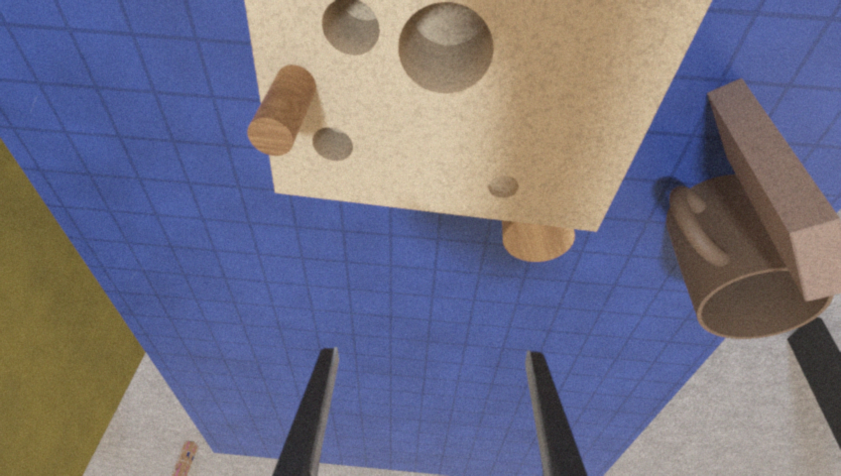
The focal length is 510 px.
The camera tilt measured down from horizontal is 43°.
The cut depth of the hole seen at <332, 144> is 2.4cm.
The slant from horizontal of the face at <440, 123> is 0°.
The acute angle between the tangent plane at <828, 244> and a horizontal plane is 0°.
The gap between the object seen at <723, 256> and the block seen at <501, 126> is 5.3cm.
